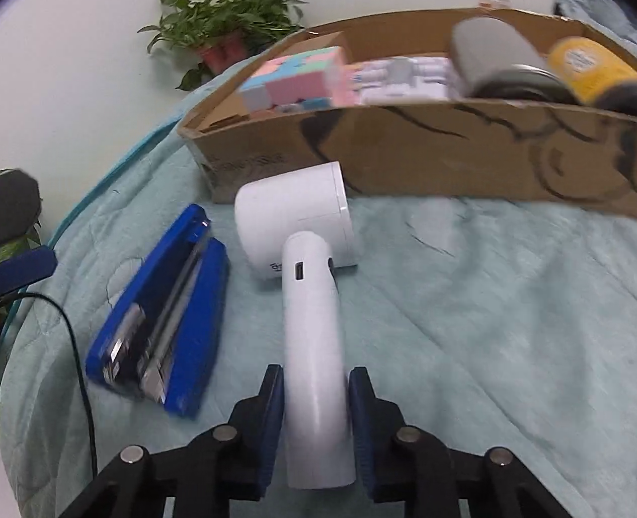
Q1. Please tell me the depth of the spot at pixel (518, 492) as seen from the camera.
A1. ~4.4cm

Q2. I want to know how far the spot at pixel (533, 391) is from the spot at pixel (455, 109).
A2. ~13.3cm

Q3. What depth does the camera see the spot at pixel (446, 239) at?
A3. ~16.6cm

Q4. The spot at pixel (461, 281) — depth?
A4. ~14.7cm

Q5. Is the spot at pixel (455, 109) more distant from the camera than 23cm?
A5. no

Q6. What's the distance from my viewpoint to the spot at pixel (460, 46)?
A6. ~17.4cm

